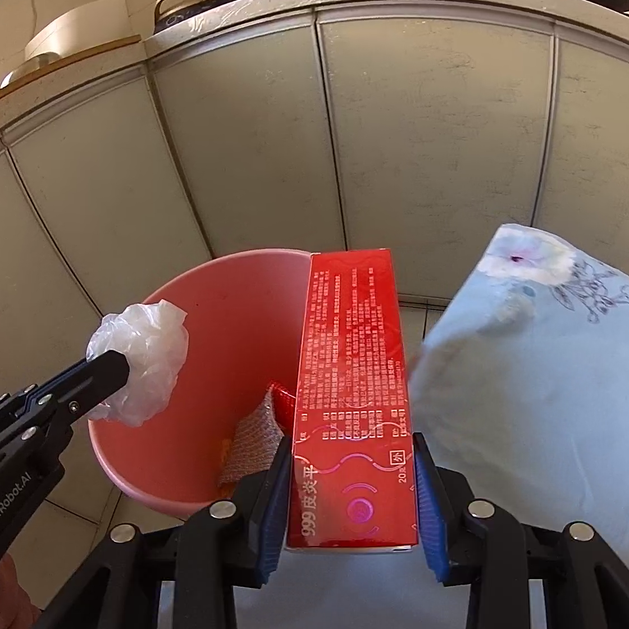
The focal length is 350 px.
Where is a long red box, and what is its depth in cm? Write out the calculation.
Location: (352, 344)
Edges: (295, 399), (407, 399)
Size in the image = 407 − 295 = 112 px
Physical size ≈ 3.9 cm
Distance = focal length × physical size / size in the image = 350 × 3.9 / 112 = 12.2 cm
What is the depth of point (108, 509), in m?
0.57
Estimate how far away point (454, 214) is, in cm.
62.6
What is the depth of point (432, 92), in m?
0.44
